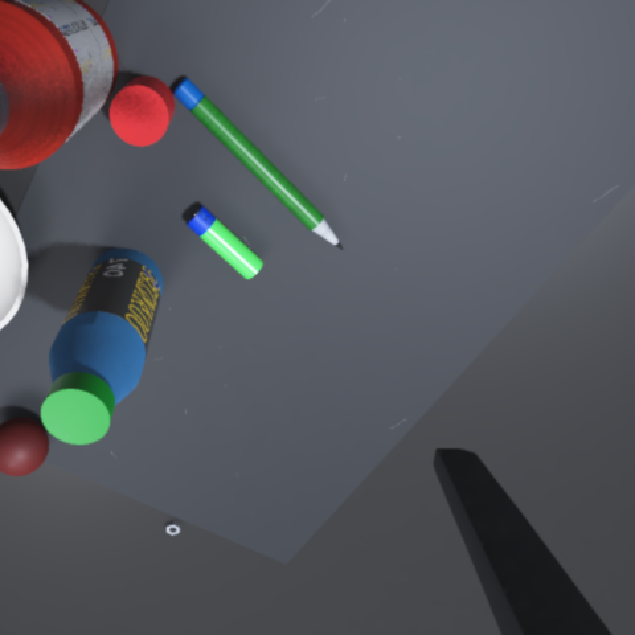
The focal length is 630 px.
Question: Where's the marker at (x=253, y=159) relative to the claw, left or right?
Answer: Right

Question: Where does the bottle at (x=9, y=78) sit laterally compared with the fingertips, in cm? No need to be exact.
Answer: 7 cm to the left

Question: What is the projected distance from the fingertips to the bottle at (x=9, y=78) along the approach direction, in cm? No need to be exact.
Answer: 14 cm

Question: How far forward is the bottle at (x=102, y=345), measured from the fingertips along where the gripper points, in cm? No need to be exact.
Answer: 16 cm

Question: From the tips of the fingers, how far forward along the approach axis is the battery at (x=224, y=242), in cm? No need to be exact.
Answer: 25 cm

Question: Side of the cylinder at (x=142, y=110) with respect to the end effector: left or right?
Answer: Left

